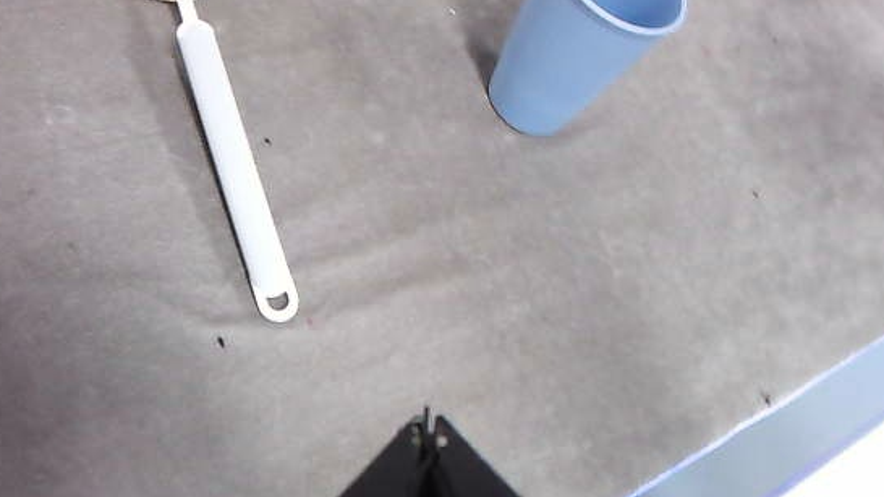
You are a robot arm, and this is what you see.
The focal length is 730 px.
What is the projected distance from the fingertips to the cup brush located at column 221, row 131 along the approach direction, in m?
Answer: 0.259 m
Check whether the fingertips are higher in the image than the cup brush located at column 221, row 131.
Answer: no
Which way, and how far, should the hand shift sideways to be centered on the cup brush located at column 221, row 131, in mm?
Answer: 104 mm left
